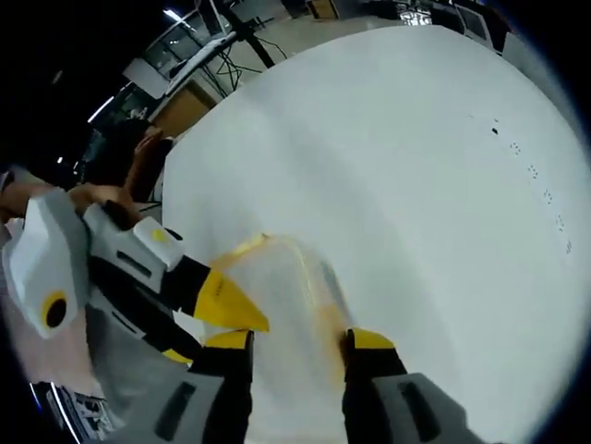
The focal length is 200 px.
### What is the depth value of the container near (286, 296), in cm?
19.8

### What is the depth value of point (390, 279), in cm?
16.2

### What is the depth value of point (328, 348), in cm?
16.7

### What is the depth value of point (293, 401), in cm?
16.0

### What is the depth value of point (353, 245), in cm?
18.5

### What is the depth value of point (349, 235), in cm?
18.9

